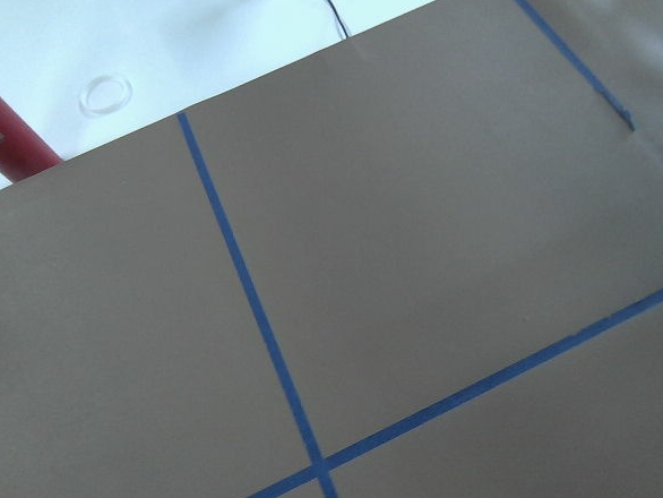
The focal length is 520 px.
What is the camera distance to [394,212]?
19.97 inches

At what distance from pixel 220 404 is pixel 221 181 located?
22.3 cm

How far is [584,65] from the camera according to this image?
21.75 inches

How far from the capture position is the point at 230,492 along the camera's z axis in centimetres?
42.1

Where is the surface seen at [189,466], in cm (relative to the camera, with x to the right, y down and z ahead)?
(-11.7, 17.9, 43.2)

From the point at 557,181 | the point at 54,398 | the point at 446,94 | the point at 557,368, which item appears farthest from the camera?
the point at 446,94

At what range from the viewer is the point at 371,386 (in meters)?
0.444

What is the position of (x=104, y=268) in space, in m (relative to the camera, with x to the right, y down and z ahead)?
(-0.222, 0.019, 0.516)

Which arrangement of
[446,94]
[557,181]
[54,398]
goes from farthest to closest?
[446,94]
[557,181]
[54,398]

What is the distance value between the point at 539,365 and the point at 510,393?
35 mm

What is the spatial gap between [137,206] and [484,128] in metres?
0.363

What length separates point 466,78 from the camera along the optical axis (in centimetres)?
56.2

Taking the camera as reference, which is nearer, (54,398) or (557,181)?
(54,398)

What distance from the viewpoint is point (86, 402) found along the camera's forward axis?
1.522 feet

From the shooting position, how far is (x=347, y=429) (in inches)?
16.99

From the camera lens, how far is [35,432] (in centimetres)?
45.7

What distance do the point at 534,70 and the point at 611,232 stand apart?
0.647ft

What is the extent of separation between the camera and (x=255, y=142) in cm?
55.6

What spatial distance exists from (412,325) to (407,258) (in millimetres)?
64

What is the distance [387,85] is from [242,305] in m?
0.282

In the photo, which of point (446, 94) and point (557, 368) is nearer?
point (557, 368)

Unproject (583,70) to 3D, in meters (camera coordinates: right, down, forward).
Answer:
(0.265, -0.188, 0.550)

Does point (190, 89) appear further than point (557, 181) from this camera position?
Yes
